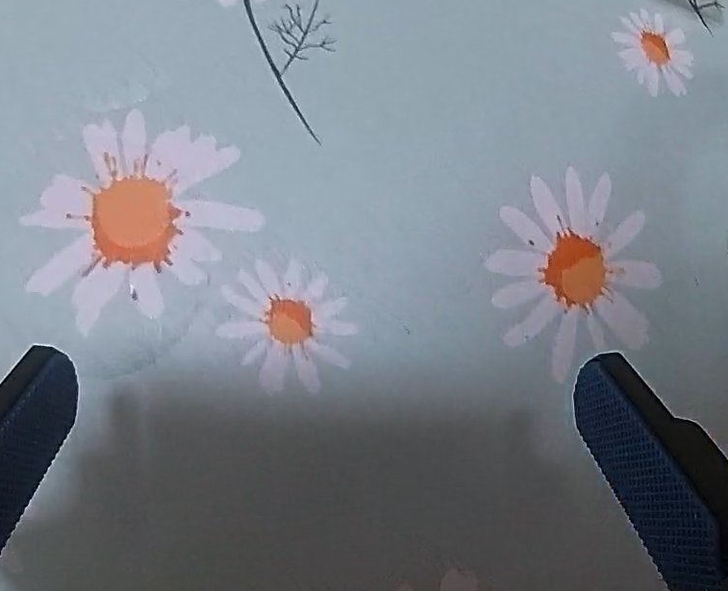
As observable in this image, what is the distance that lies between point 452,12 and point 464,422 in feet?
0.439

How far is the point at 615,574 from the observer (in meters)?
0.166

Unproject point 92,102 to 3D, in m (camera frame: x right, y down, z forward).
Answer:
(-0.082, -0.056, 0.158)

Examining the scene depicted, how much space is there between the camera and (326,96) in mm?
172

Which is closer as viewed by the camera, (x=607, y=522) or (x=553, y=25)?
(x=607, y=522)

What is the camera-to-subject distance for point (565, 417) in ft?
0.563

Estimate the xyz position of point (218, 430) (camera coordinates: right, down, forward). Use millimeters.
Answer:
(-38, 37, 153)

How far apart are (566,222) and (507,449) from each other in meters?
0.073

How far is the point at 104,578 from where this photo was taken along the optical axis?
139mm

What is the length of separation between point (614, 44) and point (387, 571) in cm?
19.7

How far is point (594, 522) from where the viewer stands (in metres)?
0.167

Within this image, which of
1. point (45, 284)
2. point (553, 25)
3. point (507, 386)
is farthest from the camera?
point (553, 25)

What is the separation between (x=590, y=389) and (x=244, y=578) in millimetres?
102

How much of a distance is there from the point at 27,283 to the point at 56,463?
0.051 meters

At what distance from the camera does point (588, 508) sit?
0.552 ft

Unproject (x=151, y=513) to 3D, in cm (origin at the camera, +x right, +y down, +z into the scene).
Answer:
(-5.5, 6.1, 14.6)

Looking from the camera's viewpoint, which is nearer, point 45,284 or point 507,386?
point 45,284

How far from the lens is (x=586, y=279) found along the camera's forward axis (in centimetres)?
18.0

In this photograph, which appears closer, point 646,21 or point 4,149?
point 4,149

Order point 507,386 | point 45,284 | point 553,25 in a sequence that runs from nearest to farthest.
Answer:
point 45,284
point 507,386
point 553,25

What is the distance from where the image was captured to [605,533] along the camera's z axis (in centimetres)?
16.8

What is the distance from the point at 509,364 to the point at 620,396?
7.3 cm

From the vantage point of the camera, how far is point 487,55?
18.6 centimetres
